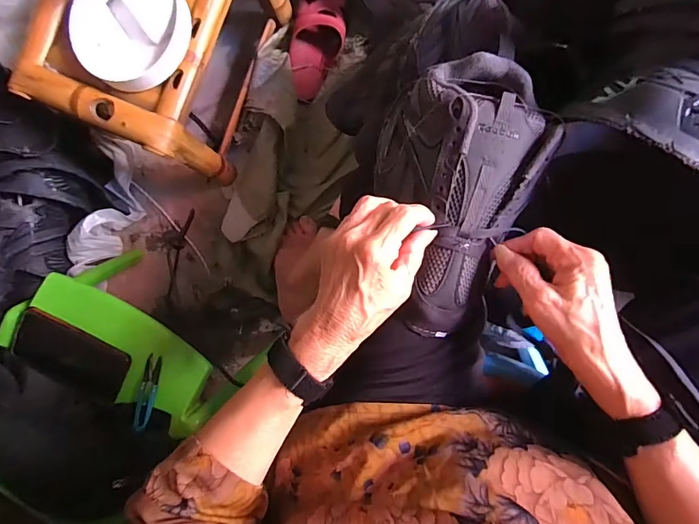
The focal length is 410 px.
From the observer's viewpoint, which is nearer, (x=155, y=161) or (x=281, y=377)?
(x=281, y=377)

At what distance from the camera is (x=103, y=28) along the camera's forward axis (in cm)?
56.7

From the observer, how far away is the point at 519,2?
0.434 meters

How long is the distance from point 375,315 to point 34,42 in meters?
0.684

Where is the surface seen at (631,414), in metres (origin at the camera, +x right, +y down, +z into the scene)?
(0.196, 0.107, 0.294)

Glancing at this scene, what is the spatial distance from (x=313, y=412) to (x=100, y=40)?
0.579 meters

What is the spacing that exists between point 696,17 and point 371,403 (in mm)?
381

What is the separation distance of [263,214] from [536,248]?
20.33 inches

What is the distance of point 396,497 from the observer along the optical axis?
0.295 m

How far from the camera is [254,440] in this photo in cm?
31.3

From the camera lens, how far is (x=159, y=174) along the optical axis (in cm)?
82.2

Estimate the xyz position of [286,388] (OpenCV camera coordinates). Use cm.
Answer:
(-5.0, 9.8, 31.2)

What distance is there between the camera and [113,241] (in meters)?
0.790

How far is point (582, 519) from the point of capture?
11.42 inches

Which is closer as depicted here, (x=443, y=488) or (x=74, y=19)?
(x=443, y=488)

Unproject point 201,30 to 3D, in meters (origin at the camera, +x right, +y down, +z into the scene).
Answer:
(-0.208, -0.322, 0.568)

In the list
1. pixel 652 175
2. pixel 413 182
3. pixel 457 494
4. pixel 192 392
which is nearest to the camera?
pixel 457 494

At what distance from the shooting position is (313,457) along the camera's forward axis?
357mm

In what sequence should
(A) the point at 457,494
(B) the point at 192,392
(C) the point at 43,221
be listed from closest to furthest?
(A) the point at 457,494
(B) the point at 192,392
(C) the point at 43,221

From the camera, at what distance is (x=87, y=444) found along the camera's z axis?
571 mm

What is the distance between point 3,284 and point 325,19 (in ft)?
2.394

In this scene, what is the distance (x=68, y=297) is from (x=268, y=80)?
1.609 feet

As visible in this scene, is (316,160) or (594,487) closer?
(594,487)
